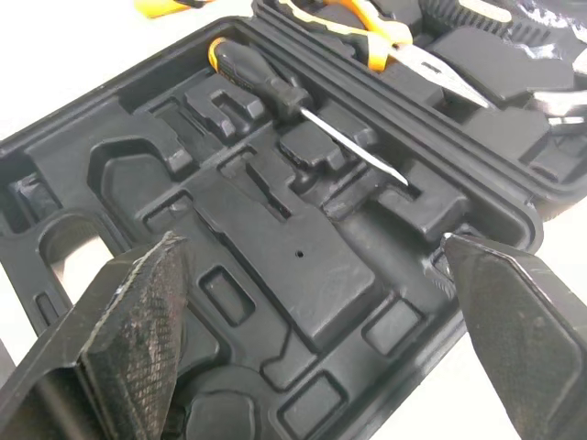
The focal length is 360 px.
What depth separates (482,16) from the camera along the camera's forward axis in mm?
220

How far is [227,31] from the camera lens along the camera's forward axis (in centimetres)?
23.9

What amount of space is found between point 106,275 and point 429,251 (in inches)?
5.40

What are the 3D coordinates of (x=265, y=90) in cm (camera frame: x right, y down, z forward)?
(-1.7, -7.5, 20.9)

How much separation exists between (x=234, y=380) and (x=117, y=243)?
0.278 ft

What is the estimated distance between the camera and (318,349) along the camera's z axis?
0.15 meters

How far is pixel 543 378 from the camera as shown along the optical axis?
61 mm

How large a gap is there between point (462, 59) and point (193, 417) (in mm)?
226

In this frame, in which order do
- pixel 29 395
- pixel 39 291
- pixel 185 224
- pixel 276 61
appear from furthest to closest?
pixel 276 61, pixel 185 224, pixel 39 291, pixel 29 395

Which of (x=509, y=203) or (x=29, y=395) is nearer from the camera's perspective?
(x=29, y=395)

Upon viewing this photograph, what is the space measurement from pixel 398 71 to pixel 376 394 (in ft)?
0.55

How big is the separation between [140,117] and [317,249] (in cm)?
13.2

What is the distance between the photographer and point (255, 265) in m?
0.16

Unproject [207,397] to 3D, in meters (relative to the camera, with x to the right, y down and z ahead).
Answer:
(-0.033, 0.068, 0.138)

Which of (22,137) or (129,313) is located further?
(22,137)

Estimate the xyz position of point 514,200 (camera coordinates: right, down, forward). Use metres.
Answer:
(0.095, -0.008, 0.155)

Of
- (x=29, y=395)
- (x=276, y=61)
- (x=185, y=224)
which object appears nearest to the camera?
(x=29, y=395)

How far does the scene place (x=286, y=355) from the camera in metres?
0.15

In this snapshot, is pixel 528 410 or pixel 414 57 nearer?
pixel 528 410

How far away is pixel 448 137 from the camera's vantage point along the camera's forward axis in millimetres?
177

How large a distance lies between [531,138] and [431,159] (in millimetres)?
50

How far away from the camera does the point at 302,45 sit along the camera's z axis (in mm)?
221

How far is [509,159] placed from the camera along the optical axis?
0.16 m
